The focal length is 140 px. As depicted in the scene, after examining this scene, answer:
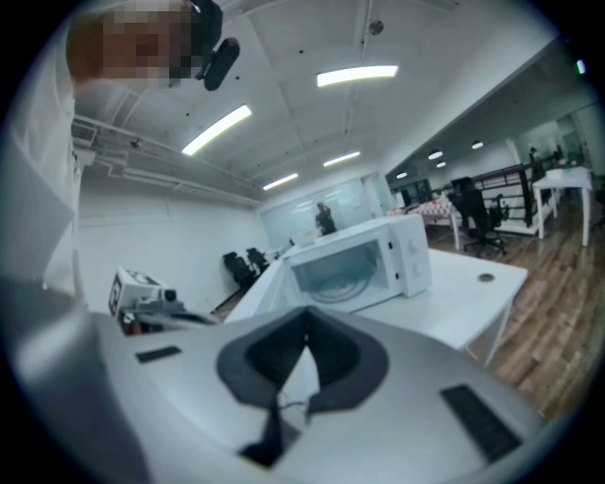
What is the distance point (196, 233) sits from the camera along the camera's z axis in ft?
9.241

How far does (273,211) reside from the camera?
5590 millimetres

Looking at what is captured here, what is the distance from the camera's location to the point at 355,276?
0.583m

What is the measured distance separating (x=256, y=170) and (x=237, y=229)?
7.217 ft

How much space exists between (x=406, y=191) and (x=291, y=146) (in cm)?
369.2

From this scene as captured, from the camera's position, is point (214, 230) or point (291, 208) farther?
point (291, 208)

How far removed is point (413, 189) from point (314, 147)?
4.299 metres

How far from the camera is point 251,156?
3.930 metres

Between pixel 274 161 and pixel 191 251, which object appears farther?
pixel 274 161

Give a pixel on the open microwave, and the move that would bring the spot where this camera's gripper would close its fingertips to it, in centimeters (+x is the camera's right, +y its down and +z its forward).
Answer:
(364, 265), offset (26.9, 7.2, 51.0)

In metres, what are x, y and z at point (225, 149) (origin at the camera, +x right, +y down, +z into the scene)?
(-2.184, -2.361, 3.157)

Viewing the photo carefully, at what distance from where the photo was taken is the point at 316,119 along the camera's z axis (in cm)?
318.5

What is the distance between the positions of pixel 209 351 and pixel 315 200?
216.55 inches

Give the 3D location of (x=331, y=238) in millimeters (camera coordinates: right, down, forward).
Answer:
(84, 3, 482)

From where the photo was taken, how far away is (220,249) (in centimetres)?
342.5

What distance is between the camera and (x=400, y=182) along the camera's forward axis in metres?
4.988

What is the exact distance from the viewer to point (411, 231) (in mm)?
348

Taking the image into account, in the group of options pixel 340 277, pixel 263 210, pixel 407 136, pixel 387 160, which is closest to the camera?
pixel 340 277
